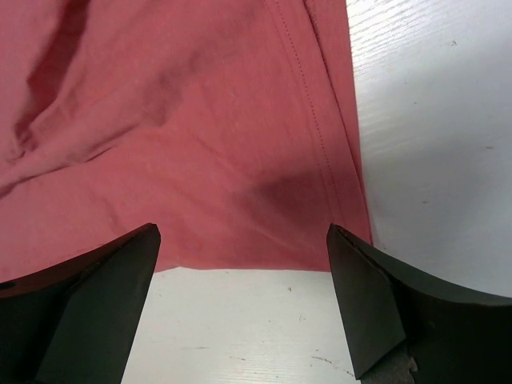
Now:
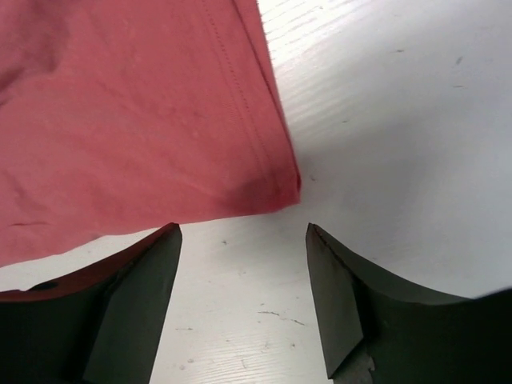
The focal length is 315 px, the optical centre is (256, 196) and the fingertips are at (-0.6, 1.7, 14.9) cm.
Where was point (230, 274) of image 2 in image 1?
[290, 318]
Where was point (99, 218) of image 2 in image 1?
[180, 252]
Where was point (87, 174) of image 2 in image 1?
[175, 213]
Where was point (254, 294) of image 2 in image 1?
[310, 340]
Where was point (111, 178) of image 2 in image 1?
[196, 219]
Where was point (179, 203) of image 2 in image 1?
[254, 250]
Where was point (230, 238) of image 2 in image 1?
[296, 286]
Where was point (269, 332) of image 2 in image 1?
[319, 377]
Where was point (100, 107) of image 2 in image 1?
[197, 160]
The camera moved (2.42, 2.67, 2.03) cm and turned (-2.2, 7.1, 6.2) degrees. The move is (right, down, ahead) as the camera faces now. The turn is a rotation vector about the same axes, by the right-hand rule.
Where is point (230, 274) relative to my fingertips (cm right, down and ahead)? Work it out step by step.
Same point in image 1: (290, 318)
Lens distortion: small
Without the rotation = (290, 318) rotated by (2.2, -7.1, -6.2) degrees = (263, 301)
Shift in x = 263 − 230 = 33 px
Pixels from centre = 263 − 256 = 7 px
Depth = (focal length × move right − pixels from centre × move ahead) ÷ shift = (315 × 2.42 − 7 × 2.03) ÷ 33 = (762.3 − 14.21) ÷ 33 = 748.09 ÷ 33 = 22.7 cm
Right of the camera = (x − centre x) × depth ÷ focal length = (230 − 256) × 22.7 ÷ 315 = -1.9 cm
Down from the camera = (y − centre y) × depth ÷ focal length = (274 − 196) × 22.7 ÷ 315 = 5.6 cm
From the fingertips = (right, down, depth) − fingertips = (-1.9, 5.6, 22.7) − (-0.6, 1.7, 14.9) = (-1.3, 3.9, 7.8) cm
If I closed now, would that point be between the fingertips? no
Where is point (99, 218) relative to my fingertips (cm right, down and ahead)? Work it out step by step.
Same point in image 1: (180, 252)
Lens distortion: small
Without the rotation = (180, 252) rotated by (2.2, -7.1, -6.2) degrees = (144, 252)
Shift in x = 144 − 99 = 45 px
Pixels from centre = 144 − 256 = -112 px
Depth = (focal length × move right − pixels from centre × move ahead) ÷ shift = (315 × 2.42 − (-112) × 2.03) ÷ 45 = (762.3 − (-227.36)) ÷ 45 = 989.66 ÷ 45 = 22.0 cm
Right of the camera = (x − centre x) × depth ÷ focal length = (99 − 256) × 22.0 ÷ 315 = -11.0 cm
Down from the camera = (y − centre y) × depth ÷ focal length = (218 − 196) × 22.0 ÷ 315 = 1.5 cm
From the fingertips = (right, down, depth) − fingertips = (-11.0, 1.5, 22.0) − (-0.6, 1.7, 14.9) = (-10.4, -0.2, 7.1) cm
If I closed now, would that point be between the fingertips? no
